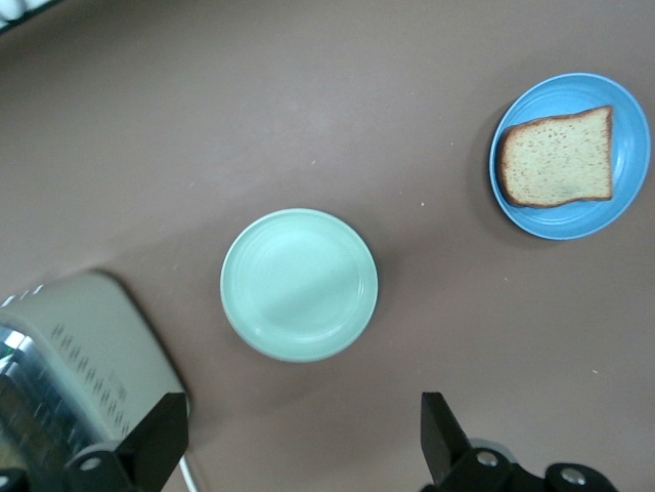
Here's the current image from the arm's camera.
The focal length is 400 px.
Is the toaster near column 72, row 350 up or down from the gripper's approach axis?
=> Move down.
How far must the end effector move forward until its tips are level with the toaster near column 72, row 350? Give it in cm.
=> Approx. 21 centimeters.
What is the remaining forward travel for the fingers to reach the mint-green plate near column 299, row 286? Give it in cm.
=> Roughly 36 centimeters ahead of the tips.
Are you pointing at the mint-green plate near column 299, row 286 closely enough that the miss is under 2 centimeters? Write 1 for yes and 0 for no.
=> 0
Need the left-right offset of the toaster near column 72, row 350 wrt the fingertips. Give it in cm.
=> About 24 centimeters left.
